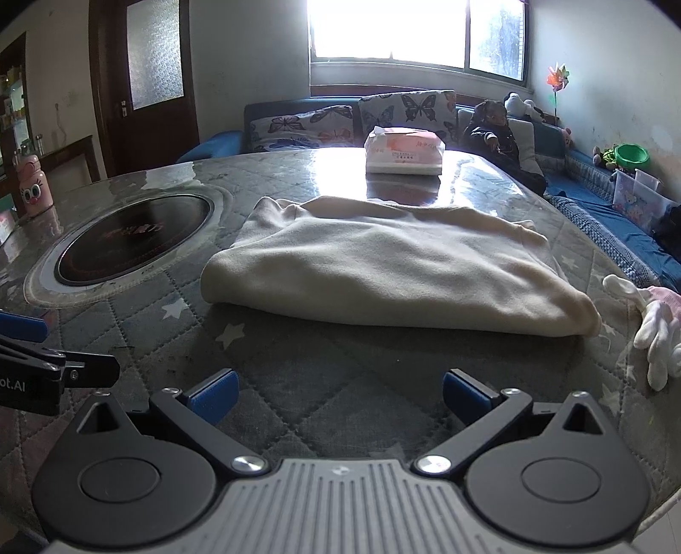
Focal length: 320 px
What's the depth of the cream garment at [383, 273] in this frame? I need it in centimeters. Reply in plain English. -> The depth of the cream garment at [383, 273] is 20.6 centimeters.
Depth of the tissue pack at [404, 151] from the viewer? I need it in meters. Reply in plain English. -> The tissue pack at [404, 151] lies at roughly 0.436 meters from the camera.
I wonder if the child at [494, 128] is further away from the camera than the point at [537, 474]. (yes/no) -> Yes
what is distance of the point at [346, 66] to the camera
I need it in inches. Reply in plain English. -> Relative to the camera, the point at [346, 66] sits at a depth of 80.7 inches.
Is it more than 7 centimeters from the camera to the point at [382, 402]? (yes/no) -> Yes
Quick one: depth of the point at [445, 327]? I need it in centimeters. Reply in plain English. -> From where the picture was taken, the point at [445, 327] is about 18.8 centimeters away.
